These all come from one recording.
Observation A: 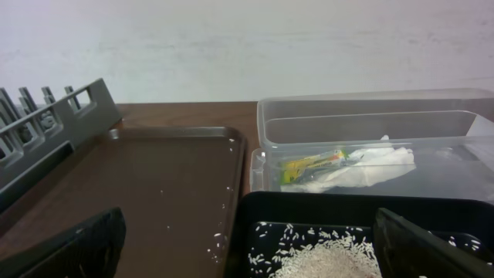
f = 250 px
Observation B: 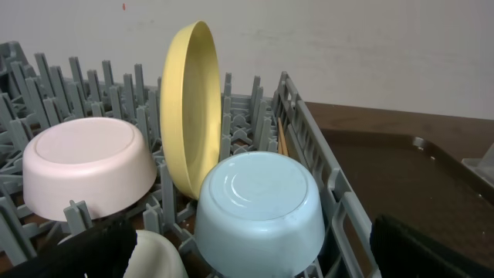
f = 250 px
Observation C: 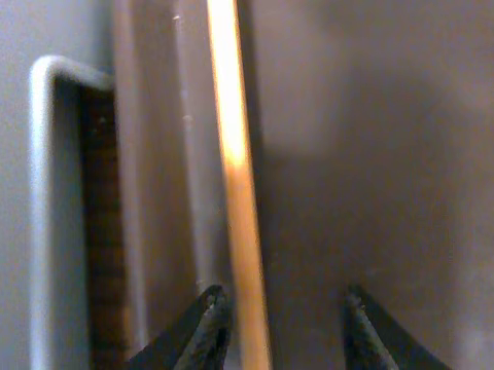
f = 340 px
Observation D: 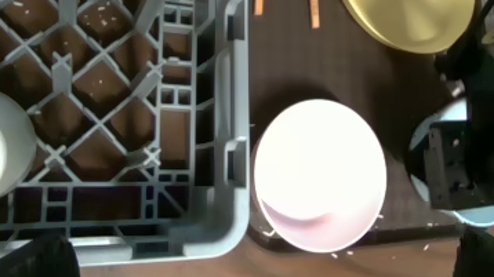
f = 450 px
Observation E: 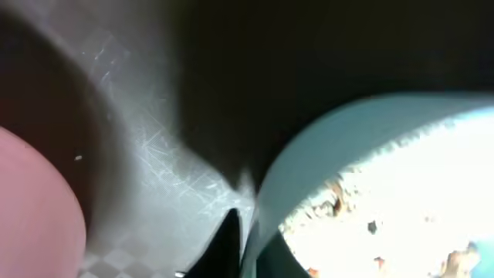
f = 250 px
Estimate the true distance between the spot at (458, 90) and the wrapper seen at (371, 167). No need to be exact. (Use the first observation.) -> about 16 inches
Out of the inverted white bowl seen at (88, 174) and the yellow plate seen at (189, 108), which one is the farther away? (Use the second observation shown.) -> the yellow plate
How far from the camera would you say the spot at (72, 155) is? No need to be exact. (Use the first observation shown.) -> about 17 inches
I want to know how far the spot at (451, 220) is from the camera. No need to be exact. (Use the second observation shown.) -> about 13 inches
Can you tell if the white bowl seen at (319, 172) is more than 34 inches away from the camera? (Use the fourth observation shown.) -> no
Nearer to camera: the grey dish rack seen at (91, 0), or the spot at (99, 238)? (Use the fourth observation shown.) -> the spot at (99, 238)
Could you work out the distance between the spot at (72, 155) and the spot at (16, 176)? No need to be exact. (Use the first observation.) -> about 4 inches
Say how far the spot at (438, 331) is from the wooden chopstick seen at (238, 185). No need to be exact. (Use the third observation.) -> about 3 inches
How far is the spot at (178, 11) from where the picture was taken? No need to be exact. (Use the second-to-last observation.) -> about 14 inches
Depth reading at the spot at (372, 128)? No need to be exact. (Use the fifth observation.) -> about 3 inches
